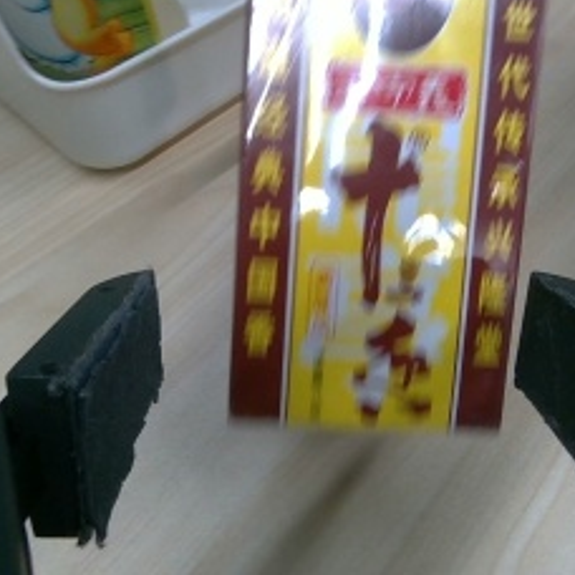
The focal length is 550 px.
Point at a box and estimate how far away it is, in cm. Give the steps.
Position in the image: (394, 61)
Endpoints: (239, 188), (524, 204)
Span in the image = √((524 - 239)² + (204 - 188)²) = 285 px
True span ≈ 5.9 cm
Distance = focal length · true span / span in the image = 550 · 5.9 / 285 = 11.4 cm
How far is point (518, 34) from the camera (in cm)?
11.0
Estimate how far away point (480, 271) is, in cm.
11.3
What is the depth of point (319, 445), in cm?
16.8
